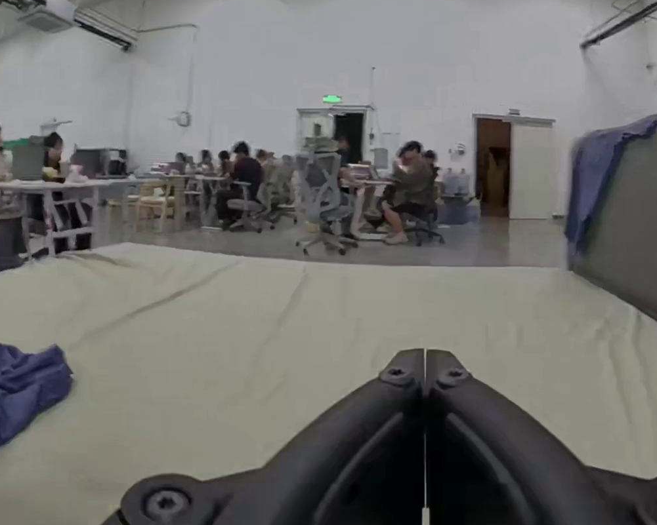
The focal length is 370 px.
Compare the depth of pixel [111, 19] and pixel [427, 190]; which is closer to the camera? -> pixel [427, 190]
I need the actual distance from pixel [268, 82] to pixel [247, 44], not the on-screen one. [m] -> 1.07
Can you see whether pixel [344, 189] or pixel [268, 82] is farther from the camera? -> pixel [268, 82]
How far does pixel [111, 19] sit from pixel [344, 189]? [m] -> 8.20
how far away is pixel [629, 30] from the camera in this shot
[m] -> 5.08
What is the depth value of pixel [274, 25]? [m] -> 6.83
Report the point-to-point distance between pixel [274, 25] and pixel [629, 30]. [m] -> 8.02
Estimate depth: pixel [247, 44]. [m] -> 7.04
